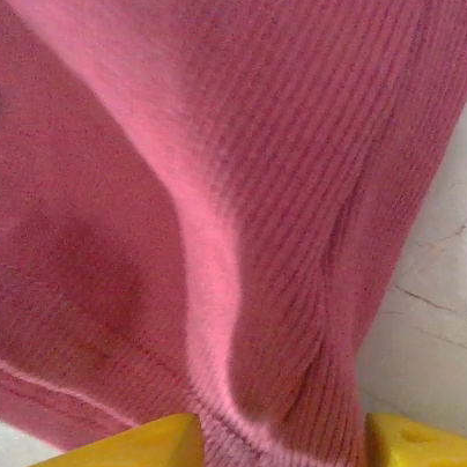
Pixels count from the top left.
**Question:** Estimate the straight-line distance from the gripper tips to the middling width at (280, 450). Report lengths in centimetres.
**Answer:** 0.6 centimeters

